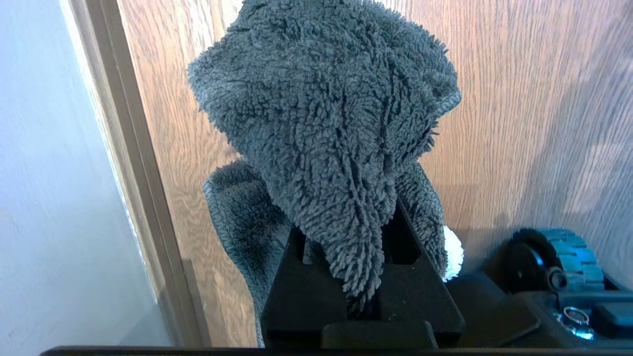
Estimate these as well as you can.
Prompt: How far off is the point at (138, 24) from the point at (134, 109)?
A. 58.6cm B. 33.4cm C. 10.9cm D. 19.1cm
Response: C.

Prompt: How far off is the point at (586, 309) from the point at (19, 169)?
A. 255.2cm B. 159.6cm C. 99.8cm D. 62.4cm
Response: D.

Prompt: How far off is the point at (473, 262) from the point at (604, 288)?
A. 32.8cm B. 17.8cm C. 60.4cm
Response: B.

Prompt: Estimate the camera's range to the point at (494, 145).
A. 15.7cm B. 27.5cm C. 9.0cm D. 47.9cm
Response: D.

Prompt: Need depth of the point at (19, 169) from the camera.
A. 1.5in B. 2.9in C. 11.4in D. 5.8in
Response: C.

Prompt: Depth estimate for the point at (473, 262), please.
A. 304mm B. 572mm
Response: B.

